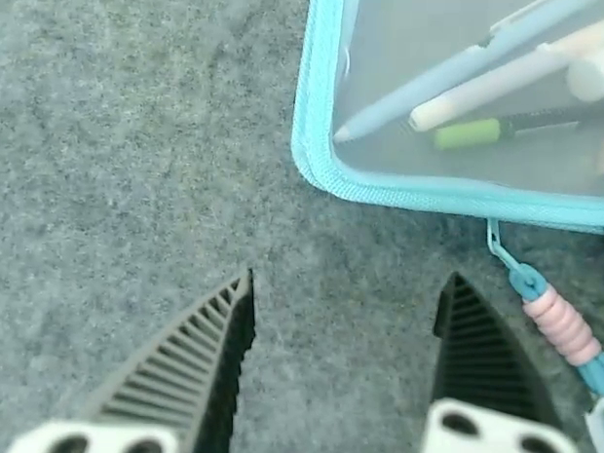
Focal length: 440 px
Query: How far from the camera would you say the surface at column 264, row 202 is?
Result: The depth is 178 mm.
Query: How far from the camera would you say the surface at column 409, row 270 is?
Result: The depth is 175 mm.
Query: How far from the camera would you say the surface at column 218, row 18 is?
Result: The depth is 184 mm.
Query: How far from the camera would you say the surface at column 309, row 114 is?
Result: The depth is 174 mm.
